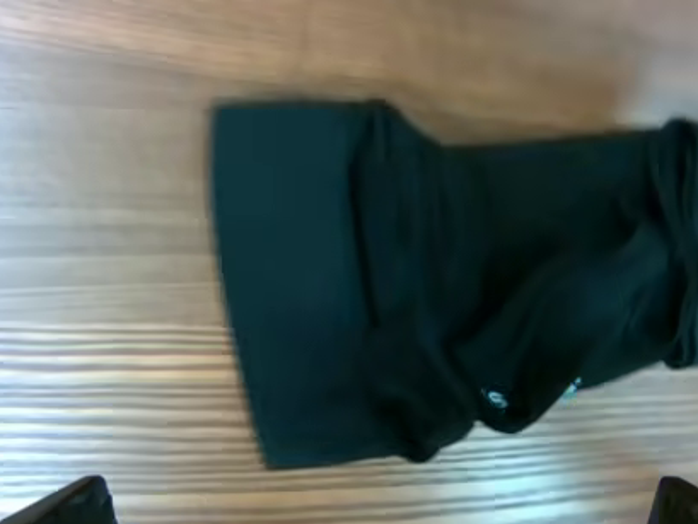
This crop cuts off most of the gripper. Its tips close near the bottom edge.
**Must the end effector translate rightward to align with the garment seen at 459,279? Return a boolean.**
true

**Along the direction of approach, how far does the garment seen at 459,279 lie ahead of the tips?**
Approx. 21.2 centimeters.

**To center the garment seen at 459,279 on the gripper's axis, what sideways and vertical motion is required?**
Right: 4.1 centimeters and down: 4.8 centimeters.

